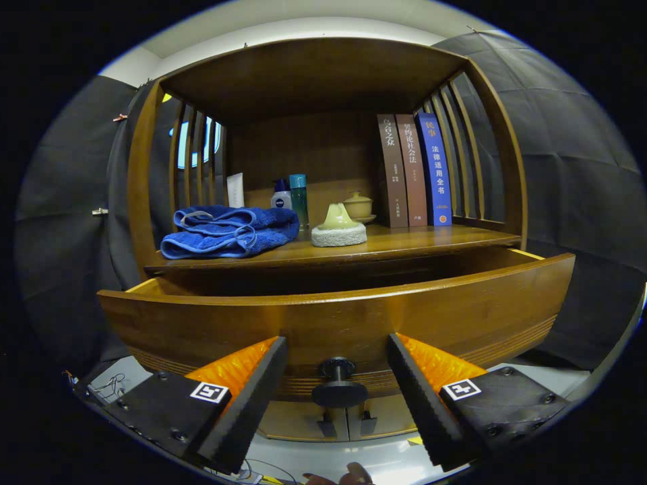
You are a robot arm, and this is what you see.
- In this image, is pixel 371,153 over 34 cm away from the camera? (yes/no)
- yes
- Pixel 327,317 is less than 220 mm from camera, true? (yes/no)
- yes
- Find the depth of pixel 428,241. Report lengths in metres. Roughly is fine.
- The camera is 0.24 m from pixel 428,241.
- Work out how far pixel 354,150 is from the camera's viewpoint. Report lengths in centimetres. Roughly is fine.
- It's about 52 cm away.
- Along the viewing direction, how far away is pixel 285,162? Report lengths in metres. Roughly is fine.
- I'd estimate 0.53 m.
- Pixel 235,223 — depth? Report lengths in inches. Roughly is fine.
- That's 11 in.
